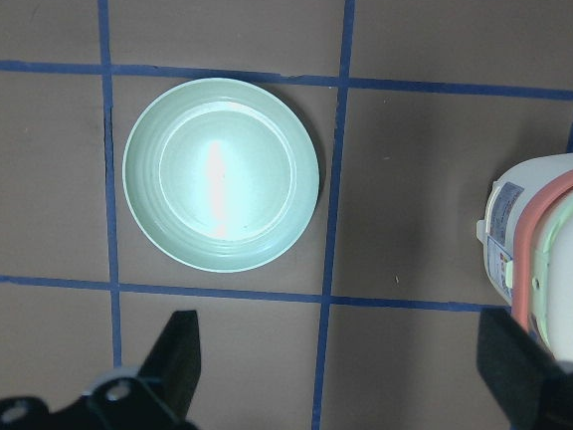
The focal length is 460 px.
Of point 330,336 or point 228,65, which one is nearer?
point 228,65

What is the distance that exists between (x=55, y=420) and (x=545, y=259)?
1.034 ft

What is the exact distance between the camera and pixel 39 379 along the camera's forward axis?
1.803 feet

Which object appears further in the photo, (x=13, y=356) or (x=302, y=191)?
(x=13, y=356)

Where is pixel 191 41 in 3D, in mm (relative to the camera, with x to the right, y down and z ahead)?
(-96, -176, 467)

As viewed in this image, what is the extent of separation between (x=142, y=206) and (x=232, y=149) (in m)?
0.113

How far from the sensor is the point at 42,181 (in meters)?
0.504

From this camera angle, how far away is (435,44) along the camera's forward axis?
456mm

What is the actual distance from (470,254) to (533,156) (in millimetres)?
121

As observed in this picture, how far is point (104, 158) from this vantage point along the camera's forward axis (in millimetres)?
496

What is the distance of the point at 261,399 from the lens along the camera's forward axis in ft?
1.770

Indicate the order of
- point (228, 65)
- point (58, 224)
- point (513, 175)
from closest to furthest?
point (513, 175) < point (228, 65) < point (58, 224)

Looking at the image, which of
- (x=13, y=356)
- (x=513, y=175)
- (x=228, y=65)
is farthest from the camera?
(x=13, y=356)

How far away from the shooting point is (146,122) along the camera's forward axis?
477 millimetres

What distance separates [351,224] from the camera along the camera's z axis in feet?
1.623

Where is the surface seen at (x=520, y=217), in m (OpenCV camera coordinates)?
(0.174, 0.002, 0.336)

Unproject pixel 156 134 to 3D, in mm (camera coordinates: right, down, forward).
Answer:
(-135, -83, 481)

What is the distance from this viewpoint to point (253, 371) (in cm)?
53.4

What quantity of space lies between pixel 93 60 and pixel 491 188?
436mm

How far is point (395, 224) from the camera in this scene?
49.2cm

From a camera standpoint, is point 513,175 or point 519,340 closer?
point 519,340

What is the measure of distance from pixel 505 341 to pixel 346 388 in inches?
17.32

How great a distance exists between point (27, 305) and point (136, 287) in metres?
0.129
